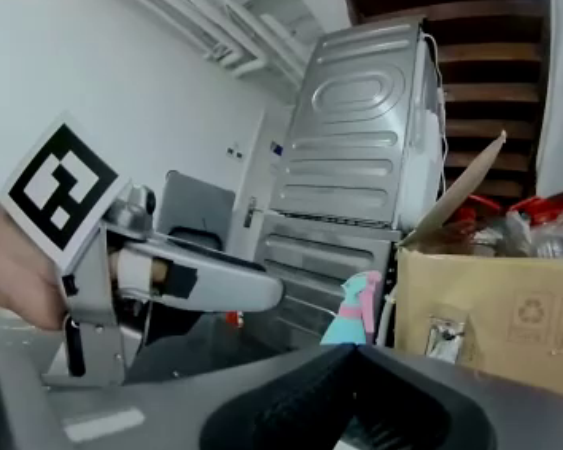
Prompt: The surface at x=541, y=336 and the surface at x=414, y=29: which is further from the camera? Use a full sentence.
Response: Comparing how far the surface at x=541, y=336 and the surface at x=414, y=29 are from the camera, the farther is the surface at x=414, y=29.

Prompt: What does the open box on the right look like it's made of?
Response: It looks like it's made of brown cardboard.

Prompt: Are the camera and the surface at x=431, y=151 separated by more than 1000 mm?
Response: nope

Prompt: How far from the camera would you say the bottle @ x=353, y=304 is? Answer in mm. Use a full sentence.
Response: Looking through the camera, the bottle @ x=353, y=304 is about 303 mm away.

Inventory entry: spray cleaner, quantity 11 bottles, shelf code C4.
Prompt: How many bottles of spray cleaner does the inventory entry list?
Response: The entry lists 11 bottles of spray cleaner.

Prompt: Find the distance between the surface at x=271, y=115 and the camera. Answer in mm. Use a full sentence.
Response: From where the picture was taken, the surface at x=271, y=115 is about 2644 mm away.

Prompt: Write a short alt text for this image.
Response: A gripper with a square black-and-white marker in a storage area with stacked metal appliances, a spray bottle and an open box.

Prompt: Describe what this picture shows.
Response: A tilted view from a gripper shows a hand near a device with a black-and-white marker, two stacked metal-backed appliances, a teal and pink spray bottle, and an open box filled with assorted items under wooden stairs.

